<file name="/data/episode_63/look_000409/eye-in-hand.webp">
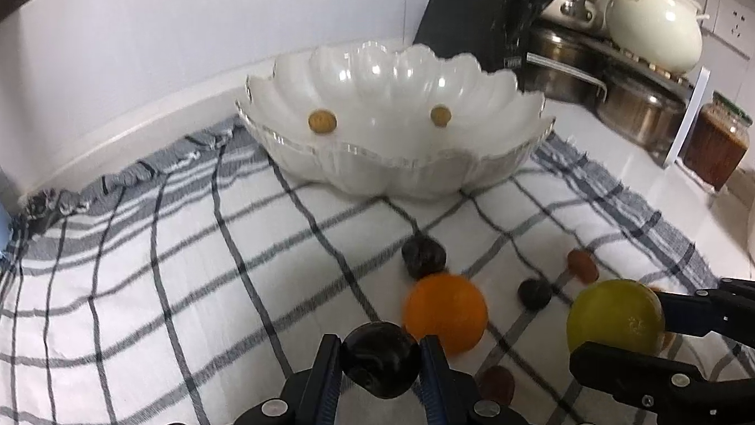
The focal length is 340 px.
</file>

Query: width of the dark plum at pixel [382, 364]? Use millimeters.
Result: It measures about 29 millimeters.
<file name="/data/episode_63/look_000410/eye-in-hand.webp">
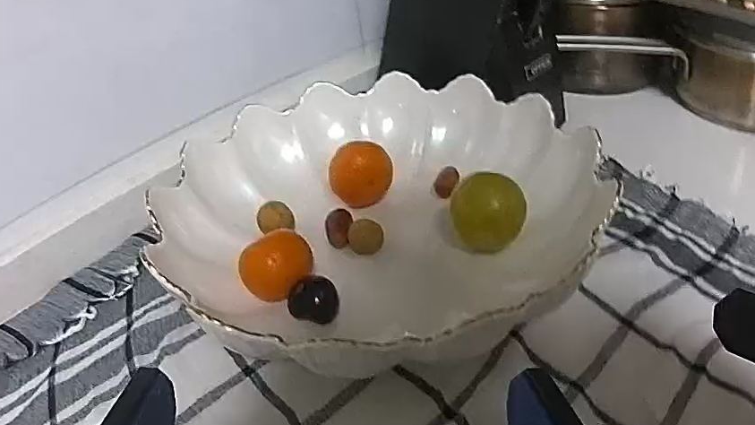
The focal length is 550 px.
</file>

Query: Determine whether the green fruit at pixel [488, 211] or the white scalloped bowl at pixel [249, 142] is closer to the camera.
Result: Closer: the green fruit
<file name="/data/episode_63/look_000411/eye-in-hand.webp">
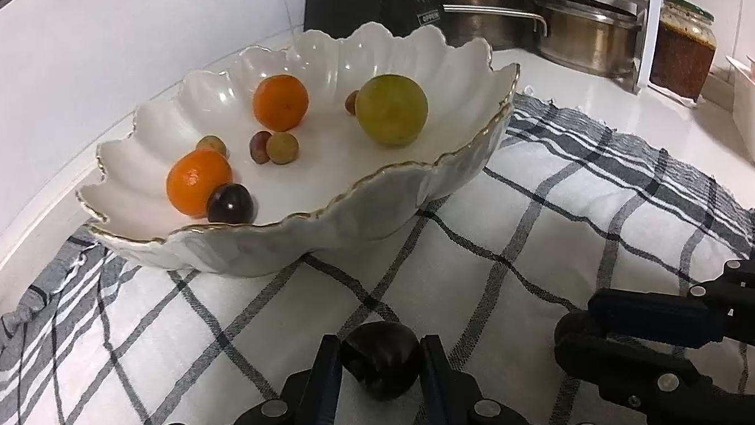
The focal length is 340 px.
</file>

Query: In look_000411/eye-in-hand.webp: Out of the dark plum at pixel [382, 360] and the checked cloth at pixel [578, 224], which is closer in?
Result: The dark plum is closer to the camera.
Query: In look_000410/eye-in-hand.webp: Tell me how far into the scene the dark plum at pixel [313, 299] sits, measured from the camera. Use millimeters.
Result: About 305 millimeters from the camera.
